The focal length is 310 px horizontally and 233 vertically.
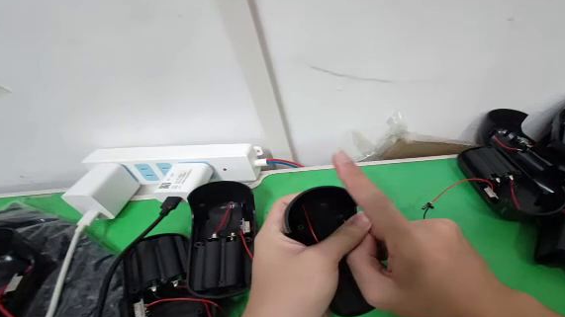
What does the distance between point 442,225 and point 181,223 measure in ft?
0.940

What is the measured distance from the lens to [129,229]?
0.380 m

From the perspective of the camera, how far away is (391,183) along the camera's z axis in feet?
1.134

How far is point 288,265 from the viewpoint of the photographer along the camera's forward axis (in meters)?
0.202

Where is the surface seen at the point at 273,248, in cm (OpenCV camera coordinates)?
(-0.4, 8.4, 22.1)

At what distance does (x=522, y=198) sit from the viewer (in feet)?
0.953

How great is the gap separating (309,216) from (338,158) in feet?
0.291

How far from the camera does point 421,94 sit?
1.110ft

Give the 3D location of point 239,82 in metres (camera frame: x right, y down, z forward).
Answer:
(-0.037, -0.095, 0.319)

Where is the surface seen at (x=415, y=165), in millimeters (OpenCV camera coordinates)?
(169, 12, 366)

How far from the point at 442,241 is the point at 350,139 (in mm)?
247

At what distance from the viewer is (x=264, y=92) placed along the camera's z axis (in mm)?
326

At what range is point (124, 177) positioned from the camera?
0.389m

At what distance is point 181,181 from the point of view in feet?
1.115

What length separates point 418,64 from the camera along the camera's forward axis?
0.307 metres
